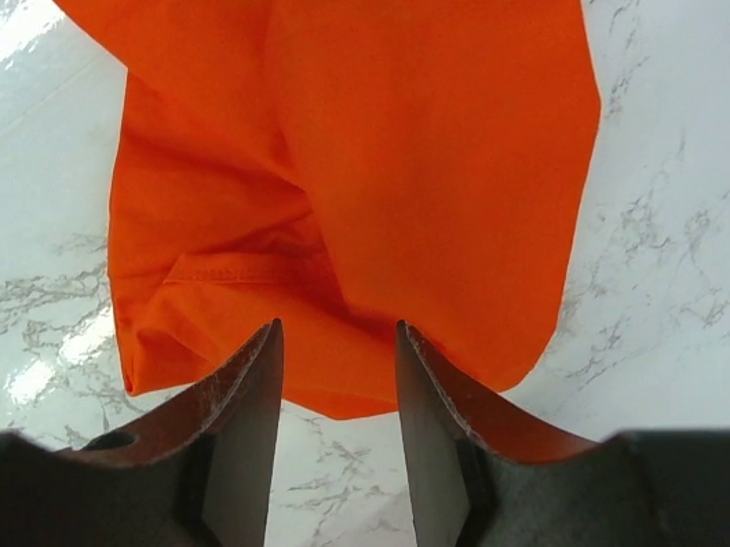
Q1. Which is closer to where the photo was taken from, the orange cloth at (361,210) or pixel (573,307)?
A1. the orange cloth at (361,210)

